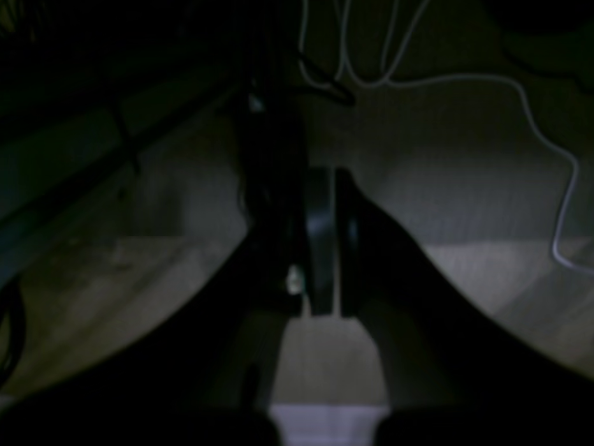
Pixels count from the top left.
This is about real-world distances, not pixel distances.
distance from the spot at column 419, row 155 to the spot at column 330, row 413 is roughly 90.0 cm
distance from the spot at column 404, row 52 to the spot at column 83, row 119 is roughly 53.3 cm
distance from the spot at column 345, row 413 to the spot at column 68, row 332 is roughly 84.7 cm
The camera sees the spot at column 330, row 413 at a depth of 113.2 cm.
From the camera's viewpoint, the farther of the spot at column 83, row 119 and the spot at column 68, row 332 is the spot at column 68, row 332.
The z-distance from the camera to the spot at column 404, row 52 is 56.6 cm.
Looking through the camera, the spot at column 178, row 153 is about 72.2 cm away.
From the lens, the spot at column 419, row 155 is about 65.0 cm away.
